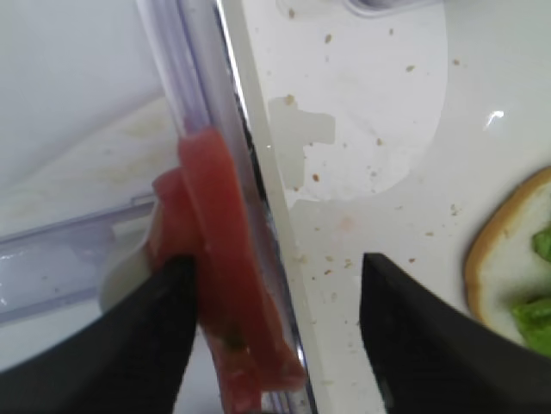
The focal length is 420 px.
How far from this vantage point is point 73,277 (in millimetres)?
167

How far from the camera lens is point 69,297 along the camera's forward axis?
0.170m

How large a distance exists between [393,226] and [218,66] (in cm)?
9.7

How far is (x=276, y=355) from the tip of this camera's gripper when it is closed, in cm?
1.9

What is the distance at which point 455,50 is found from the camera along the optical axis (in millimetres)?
158

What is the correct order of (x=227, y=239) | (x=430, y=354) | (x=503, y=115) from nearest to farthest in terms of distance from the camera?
1. (x=430, y=354)
2. (x=227, y=239)
3. (x=503, y=115)

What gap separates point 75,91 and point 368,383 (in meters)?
0.183

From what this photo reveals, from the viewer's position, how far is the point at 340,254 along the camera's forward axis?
181 mm

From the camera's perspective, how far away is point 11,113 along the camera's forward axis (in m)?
0.143

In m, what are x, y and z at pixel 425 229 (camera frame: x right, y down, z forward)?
(0.064, 0.019, 0.183)

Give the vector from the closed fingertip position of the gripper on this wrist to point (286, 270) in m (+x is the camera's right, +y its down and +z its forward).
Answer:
(0.003, 0.007, 0.058)

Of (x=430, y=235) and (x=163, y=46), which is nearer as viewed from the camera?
(x=163, y=46)

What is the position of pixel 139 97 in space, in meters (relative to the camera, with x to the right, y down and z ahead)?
(-0.048, -0.031, 0.148)

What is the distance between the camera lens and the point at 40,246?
16.0cm

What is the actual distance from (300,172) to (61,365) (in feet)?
0.370

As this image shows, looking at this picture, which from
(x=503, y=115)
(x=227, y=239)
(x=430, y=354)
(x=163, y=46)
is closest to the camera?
(x=430, y=354)

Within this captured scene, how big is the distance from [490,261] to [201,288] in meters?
0.128

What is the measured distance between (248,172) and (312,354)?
3.73 inches

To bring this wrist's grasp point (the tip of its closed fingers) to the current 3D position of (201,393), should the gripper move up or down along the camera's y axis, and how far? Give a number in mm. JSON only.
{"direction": "down", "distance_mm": 68}

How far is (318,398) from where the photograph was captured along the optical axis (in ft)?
0.680

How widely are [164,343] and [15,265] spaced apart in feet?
0.336

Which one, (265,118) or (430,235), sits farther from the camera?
(430,235)

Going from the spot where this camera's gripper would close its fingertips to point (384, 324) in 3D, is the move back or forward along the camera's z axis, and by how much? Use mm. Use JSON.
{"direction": "back", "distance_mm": 22}

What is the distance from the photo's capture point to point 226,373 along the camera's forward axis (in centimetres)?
11.7

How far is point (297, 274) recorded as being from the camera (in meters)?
0.180

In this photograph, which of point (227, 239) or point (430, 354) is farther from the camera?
point (227, 239)

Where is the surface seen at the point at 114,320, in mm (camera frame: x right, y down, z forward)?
(-31, 26, 82)
